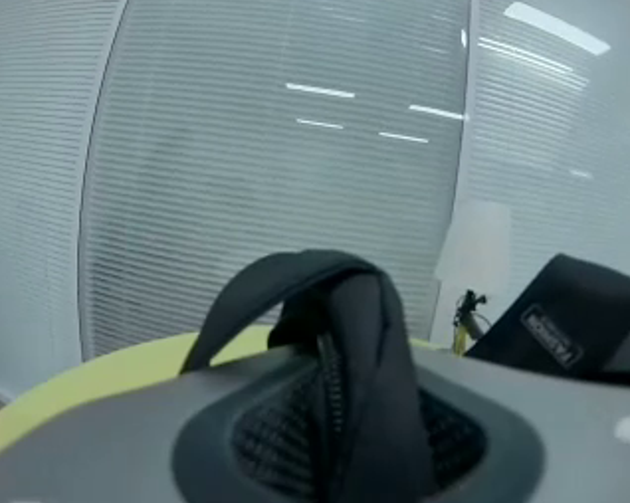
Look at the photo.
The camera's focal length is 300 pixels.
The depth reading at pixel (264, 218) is 784 mm.
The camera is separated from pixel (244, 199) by 775 mm.
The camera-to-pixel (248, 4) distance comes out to 670 mm.
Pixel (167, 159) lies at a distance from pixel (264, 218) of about 320 mm.
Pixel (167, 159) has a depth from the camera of 756 mm.
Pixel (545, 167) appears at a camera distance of 757 mm.
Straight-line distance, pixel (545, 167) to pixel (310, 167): 740 mm.
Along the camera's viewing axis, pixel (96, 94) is 716 mm out.
